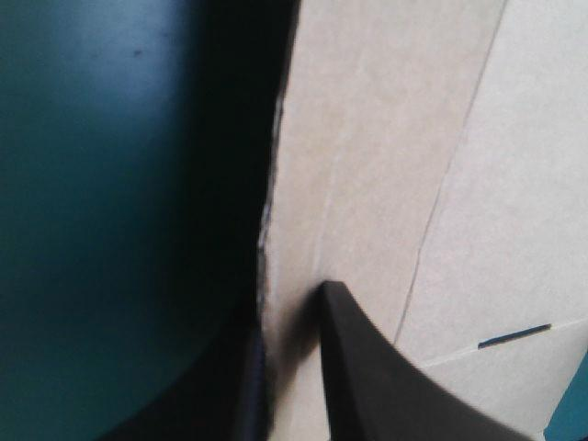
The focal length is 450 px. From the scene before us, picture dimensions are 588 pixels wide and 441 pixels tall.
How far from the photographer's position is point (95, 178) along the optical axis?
11.1 centimetres

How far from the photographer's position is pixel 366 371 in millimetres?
76

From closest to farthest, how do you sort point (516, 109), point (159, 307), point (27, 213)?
point (27, 213), point (159, 307), point (516, 109)

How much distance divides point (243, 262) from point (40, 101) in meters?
0.067

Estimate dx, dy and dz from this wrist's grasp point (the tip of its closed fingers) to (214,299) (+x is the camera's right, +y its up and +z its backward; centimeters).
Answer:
(-2.4, 0.1, -1.7)

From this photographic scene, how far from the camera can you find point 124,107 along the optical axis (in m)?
0.107

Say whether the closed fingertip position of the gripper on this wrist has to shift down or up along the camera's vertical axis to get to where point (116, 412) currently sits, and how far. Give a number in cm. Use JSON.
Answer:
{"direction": "down", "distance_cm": 3.3}

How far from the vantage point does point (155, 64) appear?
105 mm

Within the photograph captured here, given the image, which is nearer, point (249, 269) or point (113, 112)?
point (113, 112)

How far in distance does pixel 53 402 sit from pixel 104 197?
0.064 metres

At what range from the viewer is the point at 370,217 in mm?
128

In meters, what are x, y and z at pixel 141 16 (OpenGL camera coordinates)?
(-0.032, 0.039, -0.099)

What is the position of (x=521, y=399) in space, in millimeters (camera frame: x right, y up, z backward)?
(139, -122, -277)

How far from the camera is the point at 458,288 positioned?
0.616 ft

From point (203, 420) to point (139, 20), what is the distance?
0.266 feet

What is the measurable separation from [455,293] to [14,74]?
169mm

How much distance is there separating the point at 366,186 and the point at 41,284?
0.278 ft

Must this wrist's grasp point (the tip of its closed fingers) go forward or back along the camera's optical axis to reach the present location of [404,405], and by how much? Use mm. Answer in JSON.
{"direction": "back", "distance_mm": 54}

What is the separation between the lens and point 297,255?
105 millimetres

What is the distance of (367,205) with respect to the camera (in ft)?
0.407

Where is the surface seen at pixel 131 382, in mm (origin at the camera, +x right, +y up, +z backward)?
(-47, -55, -136)

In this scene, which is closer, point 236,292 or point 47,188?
point 47,188

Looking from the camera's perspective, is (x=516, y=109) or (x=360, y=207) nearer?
(x=360, y=207)

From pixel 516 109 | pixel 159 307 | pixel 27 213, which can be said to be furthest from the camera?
pixel 516 109

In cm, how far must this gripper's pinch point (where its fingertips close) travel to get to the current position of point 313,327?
0.6

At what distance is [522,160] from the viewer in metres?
0.172
